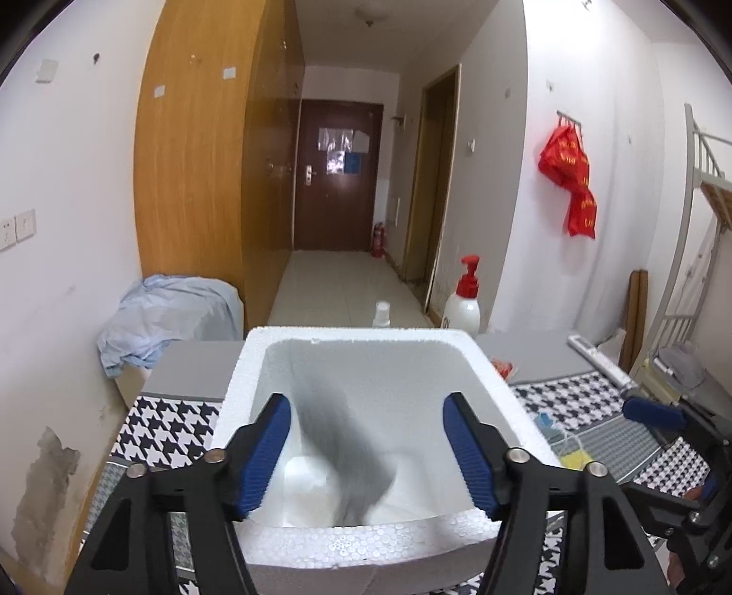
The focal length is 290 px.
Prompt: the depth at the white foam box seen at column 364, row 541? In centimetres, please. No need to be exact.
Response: 8

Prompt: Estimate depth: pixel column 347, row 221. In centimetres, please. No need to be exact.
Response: 379

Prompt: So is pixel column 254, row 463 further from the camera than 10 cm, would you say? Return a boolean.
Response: false

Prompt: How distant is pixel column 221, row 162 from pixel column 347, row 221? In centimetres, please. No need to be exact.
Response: 278

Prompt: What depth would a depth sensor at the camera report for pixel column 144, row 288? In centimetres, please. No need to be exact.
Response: 113

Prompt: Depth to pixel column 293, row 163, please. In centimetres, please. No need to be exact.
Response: 332

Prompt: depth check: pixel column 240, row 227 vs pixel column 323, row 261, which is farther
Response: pixel column 323, row 261

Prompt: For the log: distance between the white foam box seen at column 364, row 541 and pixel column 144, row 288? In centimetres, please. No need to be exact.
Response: 152

